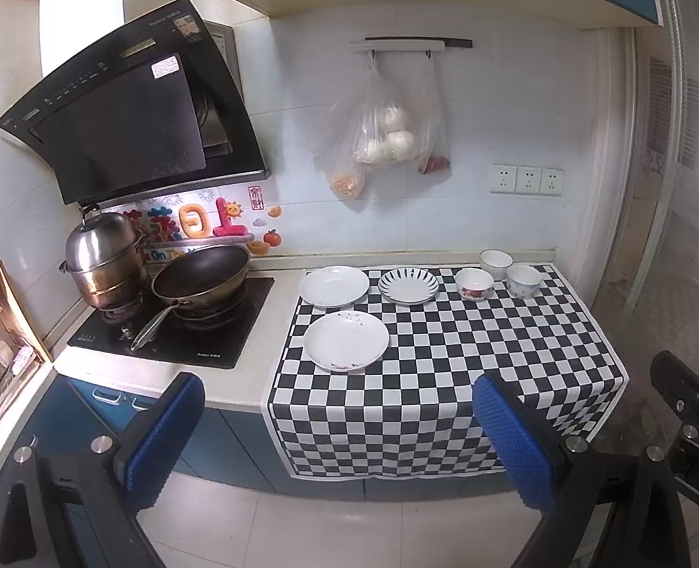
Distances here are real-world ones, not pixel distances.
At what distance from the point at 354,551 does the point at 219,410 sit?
82.4 centimetres

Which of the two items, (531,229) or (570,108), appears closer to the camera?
(570,108)

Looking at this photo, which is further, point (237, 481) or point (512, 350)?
point (237, 481)

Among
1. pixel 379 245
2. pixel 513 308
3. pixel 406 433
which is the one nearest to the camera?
pixel 406 433

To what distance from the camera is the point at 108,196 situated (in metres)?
0.907

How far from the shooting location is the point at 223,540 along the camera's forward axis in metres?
0.953

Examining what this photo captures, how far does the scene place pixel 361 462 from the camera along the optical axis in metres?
0.777

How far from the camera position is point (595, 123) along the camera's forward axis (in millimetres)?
742

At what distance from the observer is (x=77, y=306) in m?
0.984

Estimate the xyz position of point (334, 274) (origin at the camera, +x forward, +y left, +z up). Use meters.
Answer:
(1.071, 0.049, 0.030)

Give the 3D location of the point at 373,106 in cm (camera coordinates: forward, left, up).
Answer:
(77.8, -6.6, 46.8)

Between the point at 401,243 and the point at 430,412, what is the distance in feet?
1.978

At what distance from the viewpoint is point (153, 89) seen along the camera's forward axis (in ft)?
1.885

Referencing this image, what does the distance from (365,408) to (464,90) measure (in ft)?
2.911

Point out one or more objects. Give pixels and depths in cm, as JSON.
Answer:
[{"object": "blue-patterned bowl", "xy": [525, 278], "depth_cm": 93.2}, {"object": "dark wok", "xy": [201, 273], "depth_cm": 100.0}, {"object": "plain white plate", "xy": [334, 287], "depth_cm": 103.7}, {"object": "black-and-white checked cloth", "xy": [442, 370], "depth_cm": 73.2}, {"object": "steel steamer pot", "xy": [104, 262], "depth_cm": 81.6}, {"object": "white bowl", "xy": [494, 265], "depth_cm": 97.1}]

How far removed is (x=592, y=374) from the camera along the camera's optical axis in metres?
0.641

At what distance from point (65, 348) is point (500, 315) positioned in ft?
4.727

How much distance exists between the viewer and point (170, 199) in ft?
3.389
